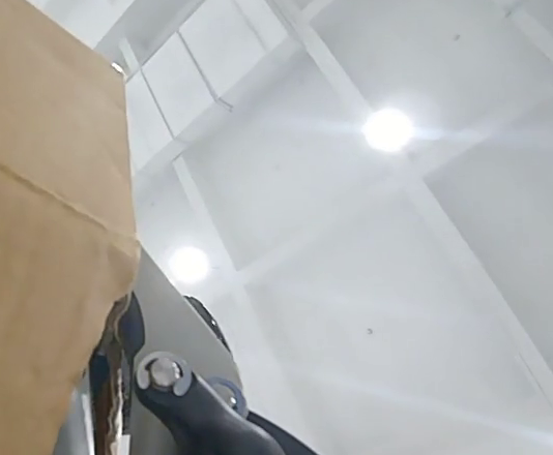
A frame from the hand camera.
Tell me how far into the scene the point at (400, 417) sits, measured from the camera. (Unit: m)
4.10 m

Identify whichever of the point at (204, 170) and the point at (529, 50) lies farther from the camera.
the point at (204, 170)

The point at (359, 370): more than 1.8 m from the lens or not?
yes

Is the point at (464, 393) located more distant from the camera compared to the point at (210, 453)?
yes

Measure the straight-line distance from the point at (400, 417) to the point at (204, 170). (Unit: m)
2.75 m

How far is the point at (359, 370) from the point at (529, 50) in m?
2.60 m

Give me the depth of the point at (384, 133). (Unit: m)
4.37 m

